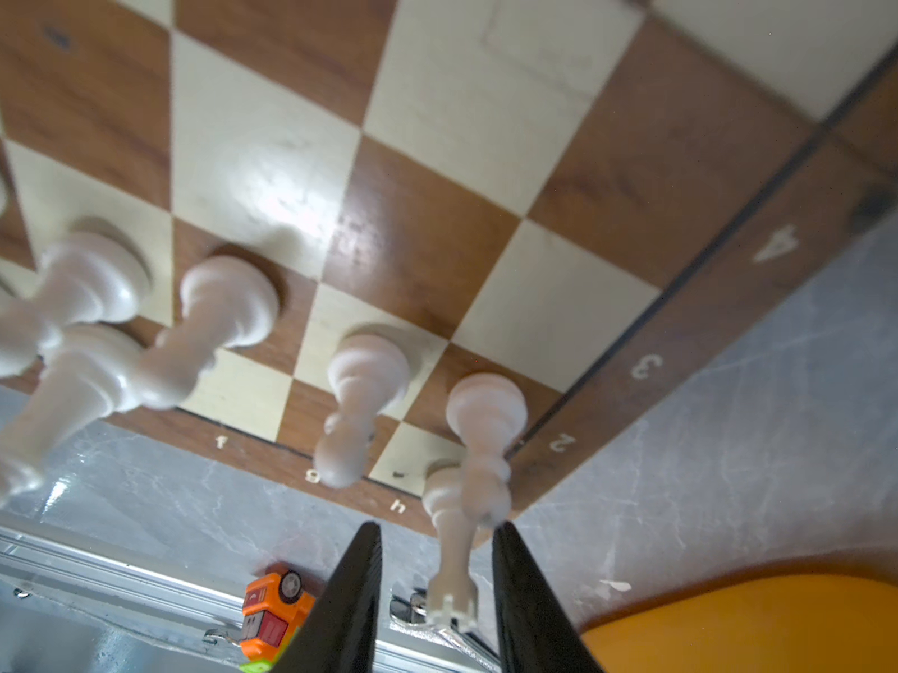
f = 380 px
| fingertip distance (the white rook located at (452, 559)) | 0.018 m |
